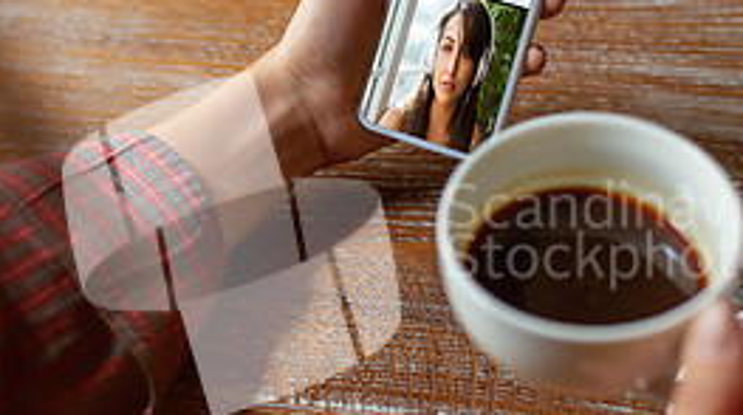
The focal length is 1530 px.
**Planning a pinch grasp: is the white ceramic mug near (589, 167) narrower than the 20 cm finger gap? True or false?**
true

